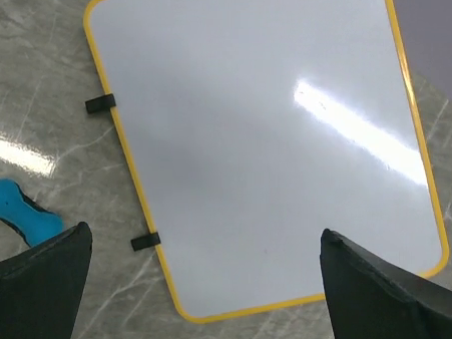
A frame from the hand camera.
What's the horizontal offset of the whiteboard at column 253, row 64 from the tool tip in this view? Reply in plain English.
Measured sideways from the fingers, the position of the whiteboard is 3.1 cm right.
Is the blue eraser less than 40 cm from where the fingers end?
yes
Forward gap along the tool axis between gripper tips and the whiteboard? Reply in plain English.
Along the gripper's pointing direction, the whiteboard lies ahead of the fingertips by 22.4 cm.
